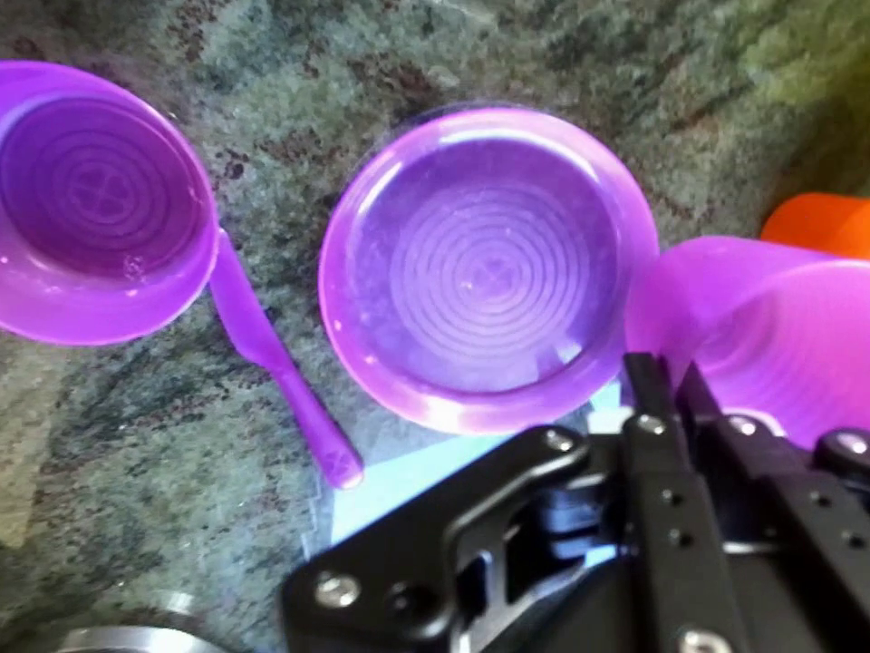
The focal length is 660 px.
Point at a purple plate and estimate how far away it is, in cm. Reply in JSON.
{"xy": [484, 272], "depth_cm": 37.2}
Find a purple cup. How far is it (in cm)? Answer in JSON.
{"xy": [837, 335], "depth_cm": 20.0}
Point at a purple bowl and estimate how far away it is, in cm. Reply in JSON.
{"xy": [94, 190], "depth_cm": 31.5}
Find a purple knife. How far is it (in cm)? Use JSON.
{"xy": [280, 373], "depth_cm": 37.0}
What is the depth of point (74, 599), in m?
0.403
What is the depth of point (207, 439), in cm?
38.1
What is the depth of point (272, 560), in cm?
42.3
